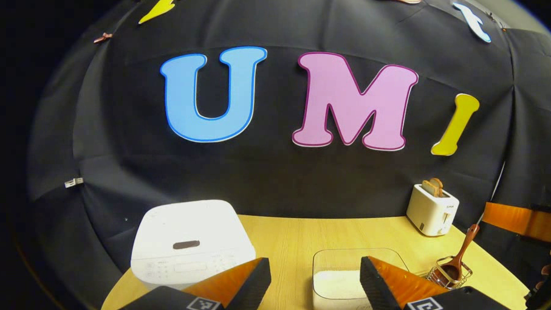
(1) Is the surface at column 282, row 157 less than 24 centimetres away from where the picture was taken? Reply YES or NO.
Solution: NO
